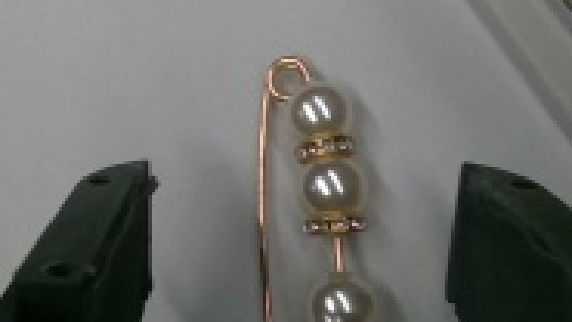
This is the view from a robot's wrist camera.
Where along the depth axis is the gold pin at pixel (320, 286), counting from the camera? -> 11.1 centimeters.
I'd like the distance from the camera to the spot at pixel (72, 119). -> 12.5 centimeters.
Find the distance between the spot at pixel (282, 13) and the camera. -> 12.5 centimeters.
